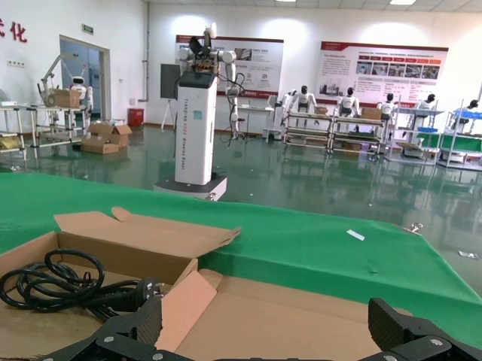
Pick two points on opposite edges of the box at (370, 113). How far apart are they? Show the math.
True size ≈ 35.5 cm
Edges: (362, 112), (381, 115)
Size in the image = √((381 - 362)² + (115 - 112)²) = 19 px
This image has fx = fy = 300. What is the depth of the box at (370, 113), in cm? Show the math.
Distance = focal length · true size / size in the image = 300 · 35.5 / 19 = 560.5 cm
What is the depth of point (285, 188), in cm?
364.4
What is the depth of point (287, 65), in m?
6.359
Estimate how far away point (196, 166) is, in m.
2.591
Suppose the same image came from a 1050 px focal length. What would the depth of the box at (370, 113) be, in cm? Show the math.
Distance = focal length · true size / size in the image = 1050 · 35.5 / 19 = 1961.8 cm
